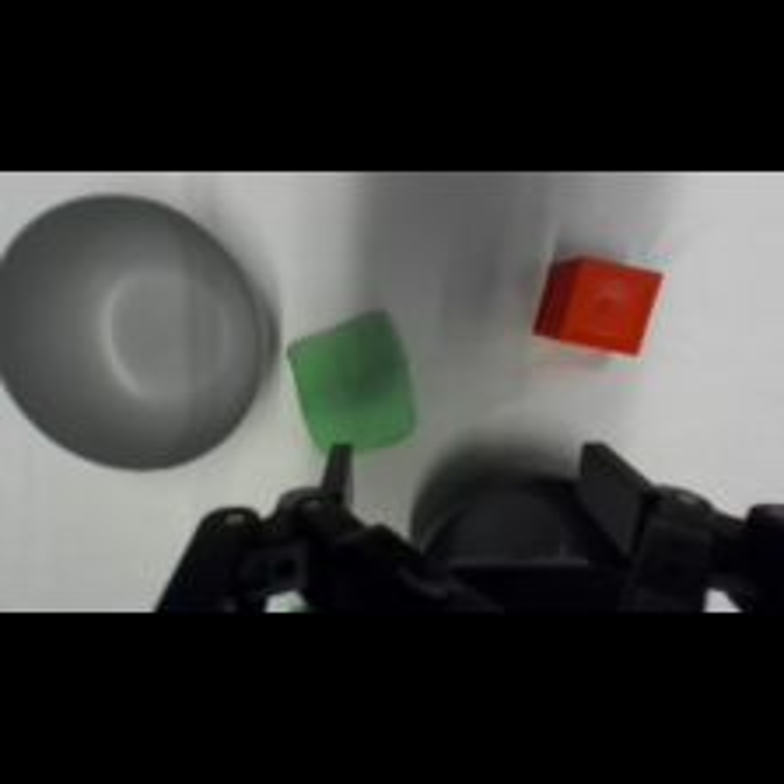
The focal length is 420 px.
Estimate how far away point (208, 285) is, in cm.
31.9
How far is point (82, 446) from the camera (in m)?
0.289
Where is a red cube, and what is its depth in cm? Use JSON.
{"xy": [600, 302], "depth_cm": 27.7}
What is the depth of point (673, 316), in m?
0.331
